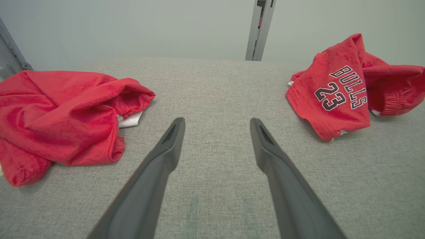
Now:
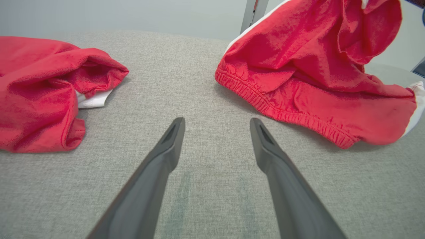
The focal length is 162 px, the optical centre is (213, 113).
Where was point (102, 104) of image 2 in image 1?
[136, 123]
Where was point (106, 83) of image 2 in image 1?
[138, 105]
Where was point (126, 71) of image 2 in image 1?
[153, 95]
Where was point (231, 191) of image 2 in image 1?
[248, 193]
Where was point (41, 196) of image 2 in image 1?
[94, 199]
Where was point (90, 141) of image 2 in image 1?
[129, 154]
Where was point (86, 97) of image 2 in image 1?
[123, 118]
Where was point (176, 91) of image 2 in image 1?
[195, 109]
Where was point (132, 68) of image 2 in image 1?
[157, 91]
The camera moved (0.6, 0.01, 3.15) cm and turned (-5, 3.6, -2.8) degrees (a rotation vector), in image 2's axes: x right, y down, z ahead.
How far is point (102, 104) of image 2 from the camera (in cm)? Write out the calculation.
Same point in image 1: (136, 123)
Lens distortion: small
Corrected for the turn = (136, 123) rotated by (5, -3.6, 2.8) degrees = (123, 105)
Parallax in x = 123 - 102 = 21 px
Pixels from centre = 123 - 213 = -90 px
Depth = (focal length × move right - pixels from centre × move ahead) / parallax = (162 × 0.6 - (-90) × 3.15) / 21 = (97.2 - (-283.5)) / 21 = 380.7 / 21 = 18.1 cm
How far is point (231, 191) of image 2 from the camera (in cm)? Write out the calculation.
Same point in image 1: (248, 193)
Lens distortion: small
Corrected for the turn = (248, 193) rotated by (5, -3.6, 2.8) degrees = (233, 177)
Parallax in y = 177 - 191 = -14 px
Pixels from centre = 177 - 113 = 64 px
Depth = (focal length × move down - pixels from centre × move ahead) / parallax = (162 × 0.01 - 64 × 3.15) / (-14) = (1.62 - 201.6) / (-14) = -199.98 / (-14) = 14.3 cm
